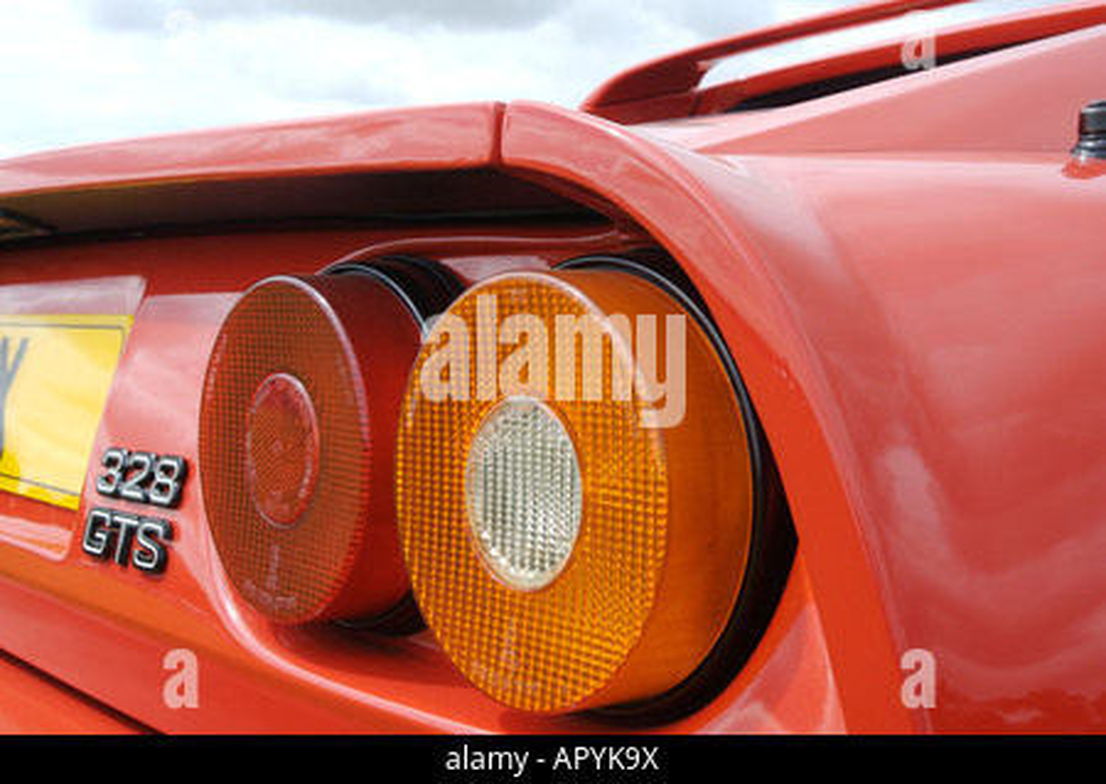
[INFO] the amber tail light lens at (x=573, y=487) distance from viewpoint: 62 cm.
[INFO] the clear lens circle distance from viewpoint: 63 cm.
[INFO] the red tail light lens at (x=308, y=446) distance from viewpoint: 73 cm.
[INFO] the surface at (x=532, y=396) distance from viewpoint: 62 cm.
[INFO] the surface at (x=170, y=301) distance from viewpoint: 90 cm.
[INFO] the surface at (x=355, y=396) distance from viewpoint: 72 cm.
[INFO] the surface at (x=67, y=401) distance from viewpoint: 95 cm.
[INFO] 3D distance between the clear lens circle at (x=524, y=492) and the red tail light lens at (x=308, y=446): 14 cm.
